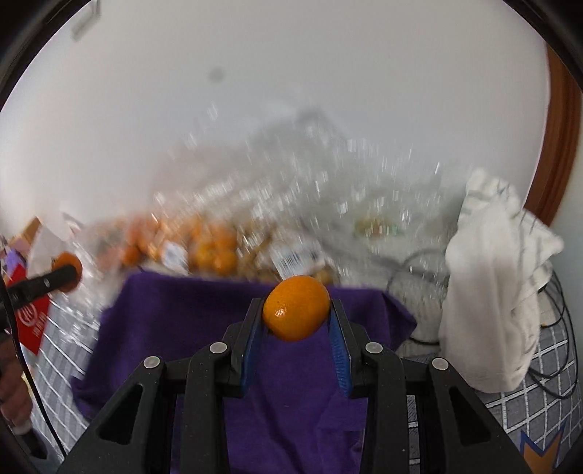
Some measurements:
Please give distance of point (x=278, y=254) from point (x=336, y=93). In cm, please. Reply in plain English. Roughly 20.9 cm.
Find the distance between point (x=331, y=211) and point (x=228, y=368). In cm, please. Reply in plain English. Looks like 22.2 cm.
Does point (x=283, y=381) appear closer to the camera than point (x=228, y=368) in this picture? No
Give me the direct distance from point (x=283, y=381) to point (x=163, y=314). In cm, please. Reply in plain English. Looks like 17.1 cm.
Distance of point (x=331, y=211) from the lens in cm? Reply in plain English. Estimated at 26.2 cm.
